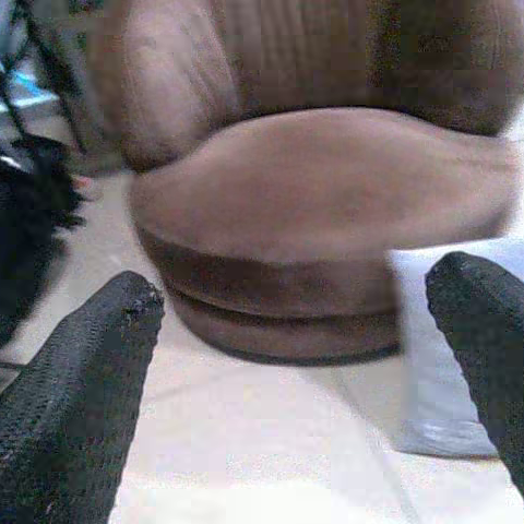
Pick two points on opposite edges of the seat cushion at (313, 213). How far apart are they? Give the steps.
Physical size ≈ 69.9 cm
Edges: (135, 222), (511, 204)
Size in the image = √((511 - 135)² + (222 - 204)²) = 376 px
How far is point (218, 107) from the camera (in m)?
1.013
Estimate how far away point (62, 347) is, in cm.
7.0
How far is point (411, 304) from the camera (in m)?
0.712
